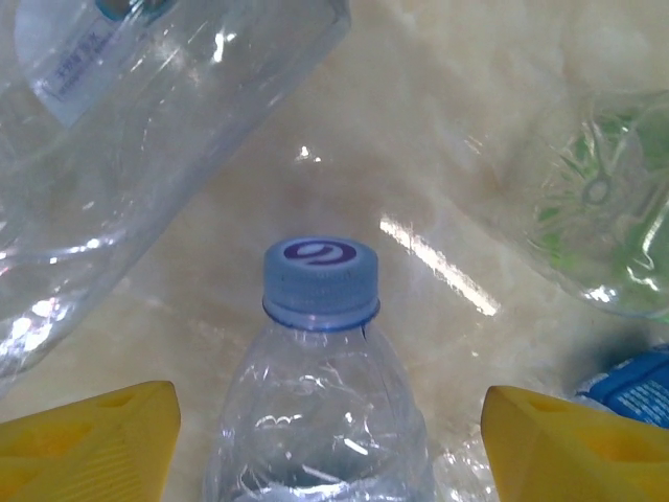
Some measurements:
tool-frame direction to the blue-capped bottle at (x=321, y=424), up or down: Down.
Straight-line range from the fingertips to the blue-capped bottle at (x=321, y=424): 6.1 centimetres.
